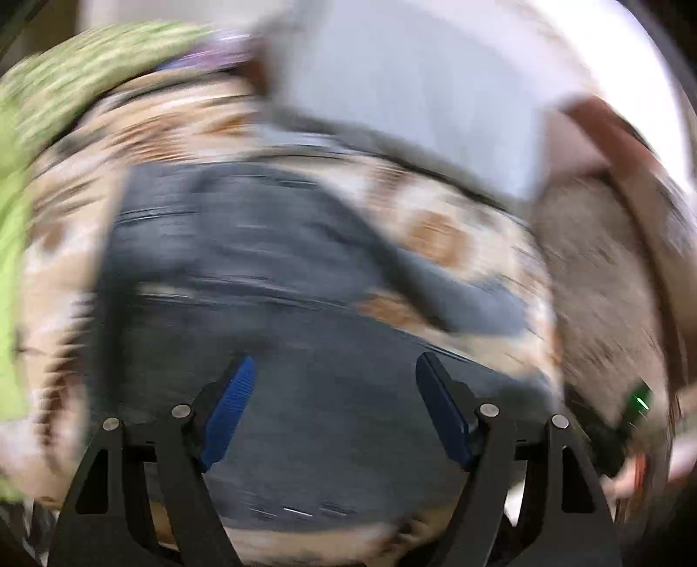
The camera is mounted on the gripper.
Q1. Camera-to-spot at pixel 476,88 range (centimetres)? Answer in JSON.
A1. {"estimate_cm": 35.4}

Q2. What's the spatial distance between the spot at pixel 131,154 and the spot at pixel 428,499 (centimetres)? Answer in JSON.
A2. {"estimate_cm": 55.7}

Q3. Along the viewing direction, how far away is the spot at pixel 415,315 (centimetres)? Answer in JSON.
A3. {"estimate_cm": 31.7}

